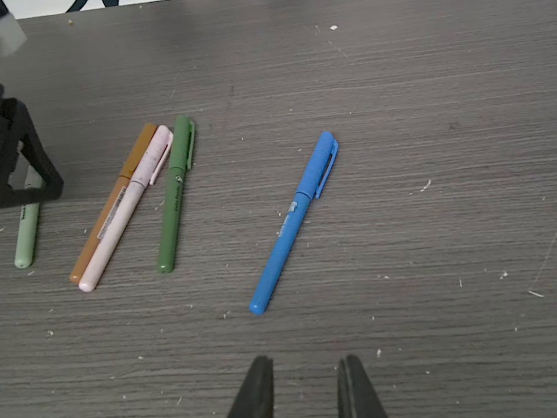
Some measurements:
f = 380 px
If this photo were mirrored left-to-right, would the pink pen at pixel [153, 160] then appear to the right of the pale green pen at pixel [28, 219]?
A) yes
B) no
B
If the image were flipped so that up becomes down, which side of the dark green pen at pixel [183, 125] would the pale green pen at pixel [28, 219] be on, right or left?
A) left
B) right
A
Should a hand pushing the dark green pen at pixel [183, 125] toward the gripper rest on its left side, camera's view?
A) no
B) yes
B
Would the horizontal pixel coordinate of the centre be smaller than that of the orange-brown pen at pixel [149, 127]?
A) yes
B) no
B
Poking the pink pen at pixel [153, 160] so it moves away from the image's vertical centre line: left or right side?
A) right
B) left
A
